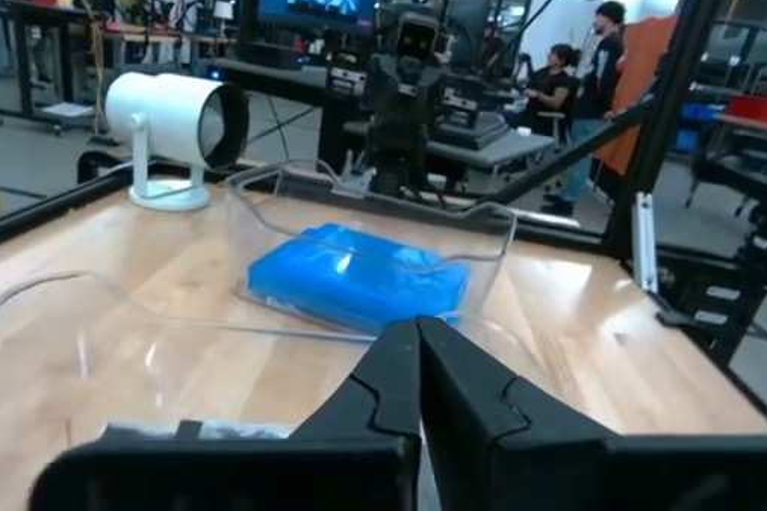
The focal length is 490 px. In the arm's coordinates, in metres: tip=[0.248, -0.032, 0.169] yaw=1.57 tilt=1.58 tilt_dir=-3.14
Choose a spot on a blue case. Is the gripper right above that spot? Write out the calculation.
Blue case: pixel (336, 278)
Spot straight below the gripper: below the picture
Error right in the picture ≈ -0.014 m
Error up in the picture ≈ 0.320 m
Picture right, in the arm's axes = (cos(yaw), sin(yaw)) = (cos(1.57), sin(1.57)) = (0.001, 1.000)
Picture up, in the arm's axes = (-sin(yaw), cos(yaw)) = (-1.000, 0.001)
Move = error right × picture right + error up × picture up = -0.014 × (0.001, 1.000) + 0.320 × (-1.000, 0.001) = (-0.320, -0.014) m
New position = tip + move = (0.248, -0.032) + (-0.320, -0.014) = (-0.072, -0.046) m
Distance to move = √((-0.320)² + (-0.014)²) = 0.320 m
Lined up (within 0.02 m)? 0.320 ≥ 0.02, so no
